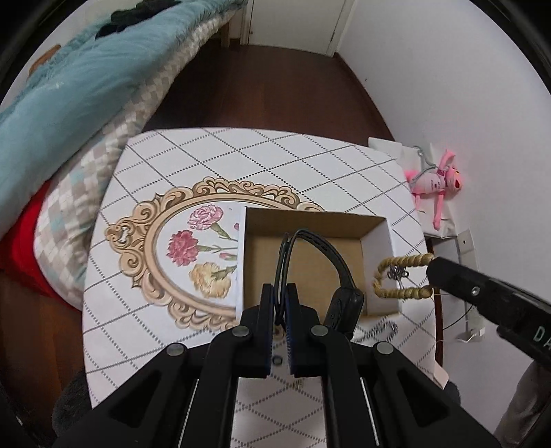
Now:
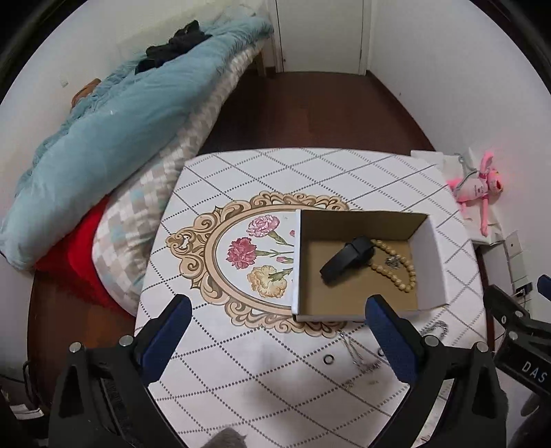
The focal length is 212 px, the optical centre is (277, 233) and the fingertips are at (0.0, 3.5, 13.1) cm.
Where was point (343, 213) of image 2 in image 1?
[292, 212]
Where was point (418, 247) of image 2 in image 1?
[370, 248]
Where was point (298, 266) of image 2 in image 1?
[241, 264]
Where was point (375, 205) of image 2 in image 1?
[327, 199]
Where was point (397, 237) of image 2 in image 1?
[349, 235]
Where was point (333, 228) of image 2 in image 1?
[281, 225]
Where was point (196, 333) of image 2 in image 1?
[142, 336]
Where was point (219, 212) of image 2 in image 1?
[160, 200]
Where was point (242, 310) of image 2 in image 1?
[185, 311]
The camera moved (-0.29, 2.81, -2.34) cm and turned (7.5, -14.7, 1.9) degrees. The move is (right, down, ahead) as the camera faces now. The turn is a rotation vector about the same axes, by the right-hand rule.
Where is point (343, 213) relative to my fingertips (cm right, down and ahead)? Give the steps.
In image 1: (292, 212)
Lens distortion: small
Without the rotation = (292, 212) rotated by (-7.5, 14.7, -1.9) degrees = (349, 238)
Disparity in y = 238 - 213 = 25 px
Pixels from centre = 238 - 233 = 5 px
Depth = (focal length × move down - pixels from centre × move ahead) / disparity = (212 × 2.81 - 5 × (-2.34)) / 25 = (595.72 - (-11.7)) / 25 = 607.42 / 25 = 24.3 cm
Right of the camera ≈ 7.9 cm
Down from the camera ≈ -2.5 cm
Offset = (right, down, depth) - fingertips = (7.9, -2.5, 24.3) - (0.0, 3.5, 13.1) = (7.9, -6.0, 11.2) cm
Between the fingers? no
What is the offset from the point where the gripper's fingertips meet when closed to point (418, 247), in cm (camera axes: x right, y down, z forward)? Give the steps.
In image 1: (370, 248)
Lens distortion: too large to triangulate
Estimated depth ≈ 24.6 cm
Right of the camera ≈ 19.6 cm
Down from the camera ≈ 1.9 cm
Offset = (right, down, depth) - fingertips = (19.6, 1.9, 24.6) - (0.0, 3.5, 13.1) = (19.6, -1.6, 11.5) cm
Between the fingers? no
